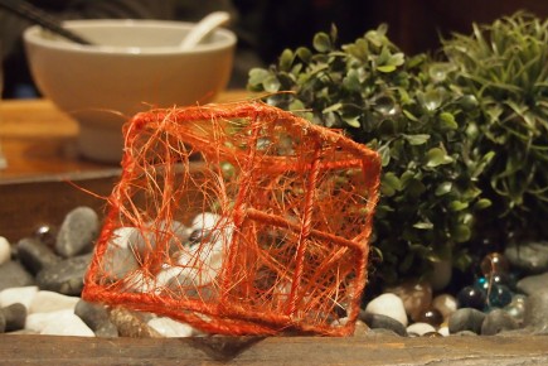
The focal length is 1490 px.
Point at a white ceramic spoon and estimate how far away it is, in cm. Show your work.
Position in the image: (204, 29)
Endpoints: (179, 48), (226, 11)
Span in pixels = sqrt((226 - 179)^2 + (48 - 11)^2) = 60 px
Actual span: about 4.5 cm
Distance from the camera = focal length * actual span / span in pixels = 1490 * 4.5 / 60 = 111.8 cm
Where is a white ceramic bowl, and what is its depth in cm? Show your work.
Position in the image: (125, 75)
Endpoints: (37, 85), (231, 62)
Span in pixels = sqrt((231 - 37)^2 + (85 - 62)^2) = 195 px
Actual span: about 14.0 cm
Distance from the camera = focal length * actual span / span in pixels = 1490 * 14.0 / 195 = 107.0 cm
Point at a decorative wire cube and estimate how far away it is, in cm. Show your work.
Position in the image: (237, 221)
Endpoints: (106, 218), (371, 226)
Span in pixels = sqrt((371 - 106)^2 + (226 - 218)^2) = 265 px
Actual span: about 13.4 cm
Distance from the camera = focal length * actual span / span in pixels = 1490 * 13.4 / 265 = 75.3 cm
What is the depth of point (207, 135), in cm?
75.8
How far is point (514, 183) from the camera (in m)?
0.954
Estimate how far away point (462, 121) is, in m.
0.927
